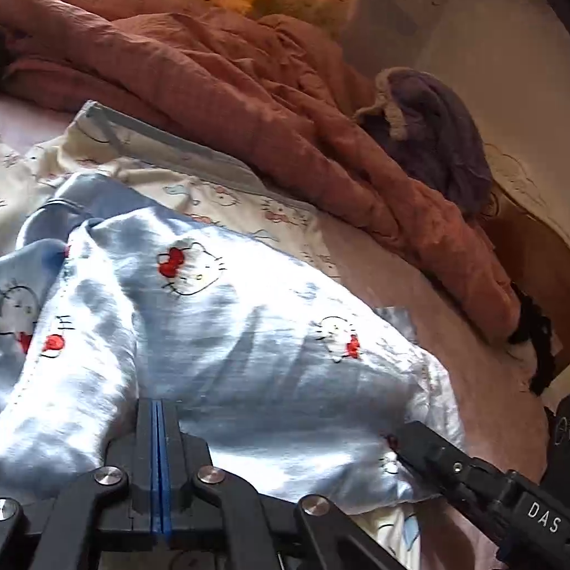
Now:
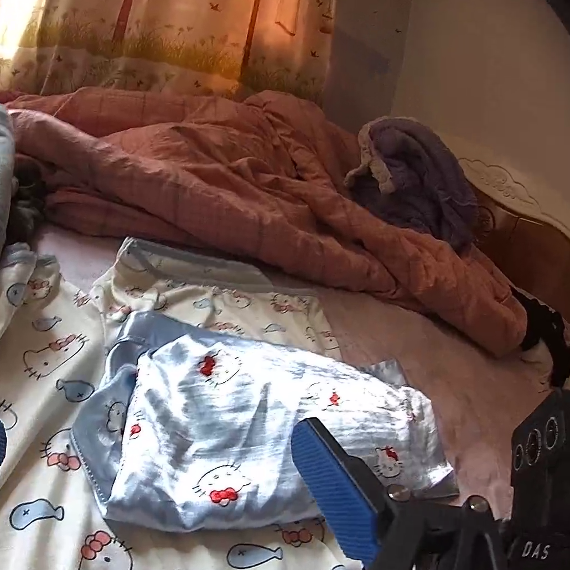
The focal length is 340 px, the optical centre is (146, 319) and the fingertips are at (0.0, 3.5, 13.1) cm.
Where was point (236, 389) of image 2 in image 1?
[209, 308]
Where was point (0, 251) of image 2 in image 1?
out of view
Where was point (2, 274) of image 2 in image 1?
out of view
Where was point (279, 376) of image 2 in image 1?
[280, 297]
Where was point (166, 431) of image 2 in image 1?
[111, 349]
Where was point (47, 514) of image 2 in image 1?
out of view
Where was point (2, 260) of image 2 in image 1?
out of view
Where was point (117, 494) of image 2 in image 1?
out of view
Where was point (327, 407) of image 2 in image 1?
[342, 358]
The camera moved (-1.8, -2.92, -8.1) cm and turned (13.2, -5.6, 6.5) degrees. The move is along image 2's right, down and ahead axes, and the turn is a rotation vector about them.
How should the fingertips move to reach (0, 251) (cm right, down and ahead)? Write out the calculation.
In image 1: out of view, so can't triangulate
Depth ≈ 24.6 cm
Right of the camera ≈ -11.4 cm
Down from the camera ≈ -5.3 cm
Offset = (right, down, depth) − fingertips = (-11.4, -5.3, 24.6) − (0.0, 3.5, 13.1) = (-11.4, -8.8, 11.5) cm
Would closing now pinch that exact spot? no
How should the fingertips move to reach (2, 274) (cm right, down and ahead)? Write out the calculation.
In image 1: out of view, so can't triangulate
Depth ≈ 23.6 cm
Right of the camera ≈ -10.7 cm
Down from the camera ≈ -3.4 cm
Offset = (right, down, depth) − fingertips = (-10.7, -3.4, 23.6) − (0.0, 3.5, 13.1) = (-10.7, -6.9, 10.5) cm
Would closing now pinch that exact spot? no
